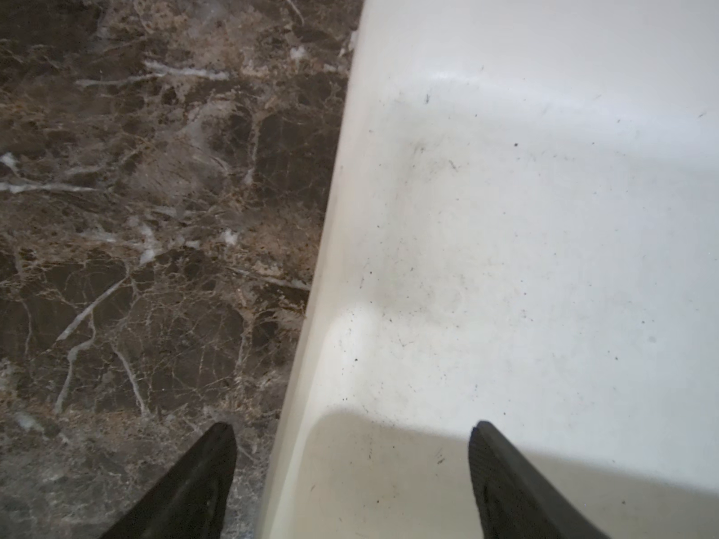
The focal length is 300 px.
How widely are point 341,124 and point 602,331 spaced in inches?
7.01

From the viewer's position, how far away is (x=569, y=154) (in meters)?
0.17

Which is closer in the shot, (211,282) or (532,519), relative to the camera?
(532,519)

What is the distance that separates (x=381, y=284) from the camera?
164 mm

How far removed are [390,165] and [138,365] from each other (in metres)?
0.17

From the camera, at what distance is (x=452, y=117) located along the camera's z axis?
17.3 cm

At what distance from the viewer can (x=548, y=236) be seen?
17.1 centimetres

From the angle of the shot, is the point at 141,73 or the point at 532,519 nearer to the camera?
the point at 532,519

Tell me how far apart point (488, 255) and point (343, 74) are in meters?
0.13

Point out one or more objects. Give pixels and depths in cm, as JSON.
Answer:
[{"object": "plastic bin", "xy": [530, 234], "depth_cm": 17.0}]

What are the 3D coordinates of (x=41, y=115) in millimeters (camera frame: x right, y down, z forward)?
(-175, -79, 161)

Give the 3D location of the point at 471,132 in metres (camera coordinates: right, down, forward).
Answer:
(0.063, -0.073, 0.173)

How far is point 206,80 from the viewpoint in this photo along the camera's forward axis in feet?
0.55

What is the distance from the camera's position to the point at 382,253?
6.52 inches

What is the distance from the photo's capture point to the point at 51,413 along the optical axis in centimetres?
15.0

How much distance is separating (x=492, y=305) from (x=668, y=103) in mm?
153

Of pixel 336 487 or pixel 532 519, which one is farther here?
pixel 336 487

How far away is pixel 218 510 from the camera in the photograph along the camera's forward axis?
3.26 inches
